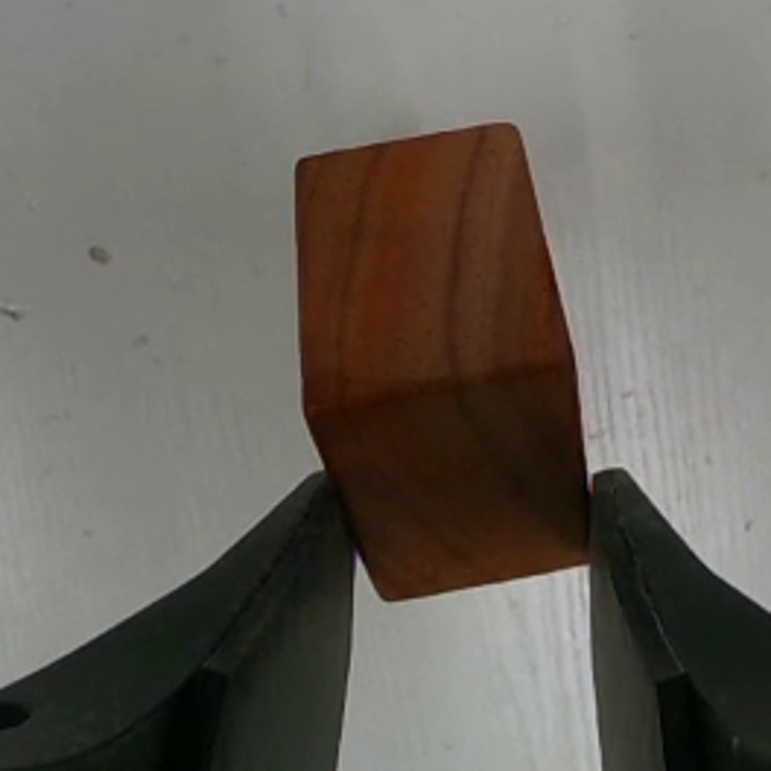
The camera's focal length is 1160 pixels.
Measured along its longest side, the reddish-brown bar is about 58 millimetres.
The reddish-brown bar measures 29 millimetres across.
